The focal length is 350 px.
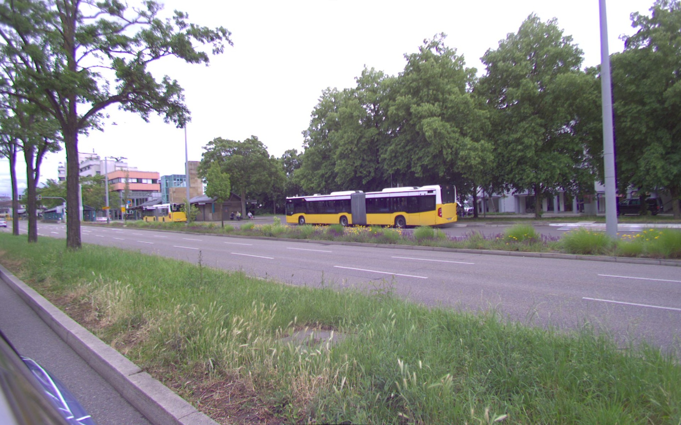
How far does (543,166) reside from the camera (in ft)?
86.6

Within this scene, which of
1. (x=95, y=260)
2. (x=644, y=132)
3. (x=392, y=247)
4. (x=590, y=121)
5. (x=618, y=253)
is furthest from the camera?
(x=590, y=121)

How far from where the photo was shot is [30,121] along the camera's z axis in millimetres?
18563

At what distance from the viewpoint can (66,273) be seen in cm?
745

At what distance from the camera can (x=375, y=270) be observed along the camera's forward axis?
9.38 meters

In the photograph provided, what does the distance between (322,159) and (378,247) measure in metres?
25.5

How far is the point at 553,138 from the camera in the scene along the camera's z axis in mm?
28121

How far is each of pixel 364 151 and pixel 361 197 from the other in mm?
5902

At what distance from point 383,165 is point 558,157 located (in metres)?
13.6

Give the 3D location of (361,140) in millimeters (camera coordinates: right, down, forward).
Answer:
(2440, -6315, 32620)

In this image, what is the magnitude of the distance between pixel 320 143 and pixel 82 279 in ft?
118

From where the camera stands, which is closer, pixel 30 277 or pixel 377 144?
pixel 30 277

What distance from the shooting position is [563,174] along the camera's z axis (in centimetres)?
2809

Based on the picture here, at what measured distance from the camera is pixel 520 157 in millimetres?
26478

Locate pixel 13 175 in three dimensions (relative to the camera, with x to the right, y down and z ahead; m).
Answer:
(-22.45, -2.43, 24.67)

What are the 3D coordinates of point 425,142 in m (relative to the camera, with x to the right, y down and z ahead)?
(7.50, -5.57, 29.41)

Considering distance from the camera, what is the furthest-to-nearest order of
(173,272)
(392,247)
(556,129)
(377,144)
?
1. (377,144)
2. (556,129)
3. (392,247)
4. (173,272)

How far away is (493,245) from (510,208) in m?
46.5

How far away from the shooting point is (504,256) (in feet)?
40.9

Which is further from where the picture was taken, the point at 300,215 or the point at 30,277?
the point at 300,215

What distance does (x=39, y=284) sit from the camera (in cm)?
747

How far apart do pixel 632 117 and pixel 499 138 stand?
8230mm
